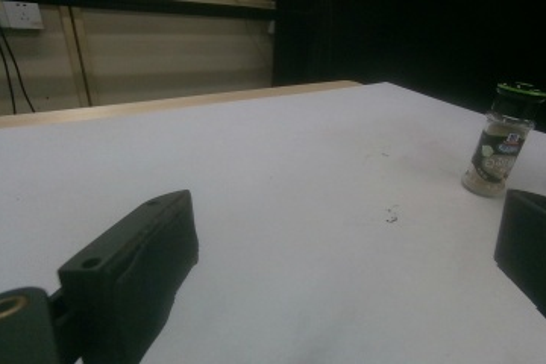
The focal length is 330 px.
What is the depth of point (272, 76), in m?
1.913
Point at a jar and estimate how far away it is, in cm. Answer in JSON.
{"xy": [504, 140], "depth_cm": 30.7}
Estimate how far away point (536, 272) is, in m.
0.076
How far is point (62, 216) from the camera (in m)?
0.224
